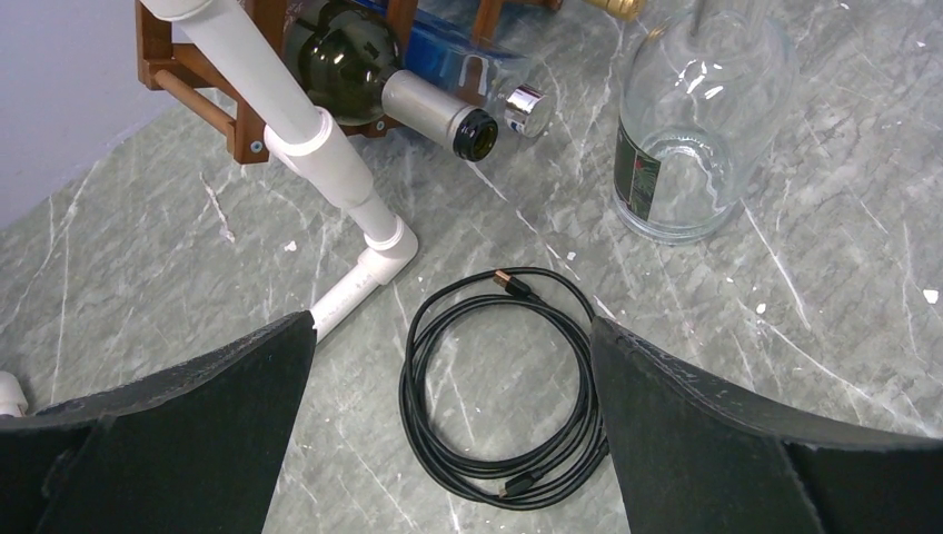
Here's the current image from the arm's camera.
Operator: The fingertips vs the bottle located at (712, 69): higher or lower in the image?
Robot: lower
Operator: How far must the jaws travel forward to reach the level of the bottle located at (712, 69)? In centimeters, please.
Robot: 15
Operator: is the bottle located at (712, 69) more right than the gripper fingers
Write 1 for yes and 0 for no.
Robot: 1
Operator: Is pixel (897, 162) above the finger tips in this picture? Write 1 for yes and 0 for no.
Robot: 1
